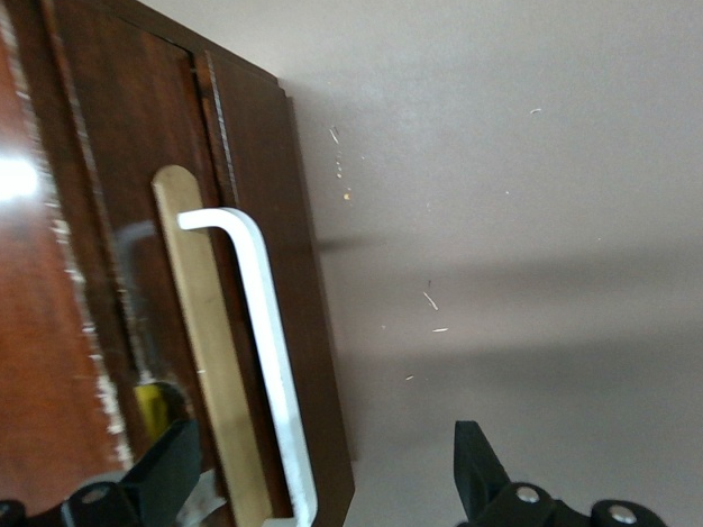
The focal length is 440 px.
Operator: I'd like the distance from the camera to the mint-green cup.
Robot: Not visible.
Operator: Estimate the distance from the camera to the surface at <606, 127>.
Robot: 10.8 inches.
Operator: Given the surface at <212, 66> and the surface at <321, 329>, return the one closer to the camera.
Robot: The surface at <212, 66>.
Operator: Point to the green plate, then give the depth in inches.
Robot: No green plate in view.
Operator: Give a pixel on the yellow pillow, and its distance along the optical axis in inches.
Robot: Not found.
Operator: Measured from the camera, is the surface at <538, 448> farther than the white handle?
Robot: Yep.
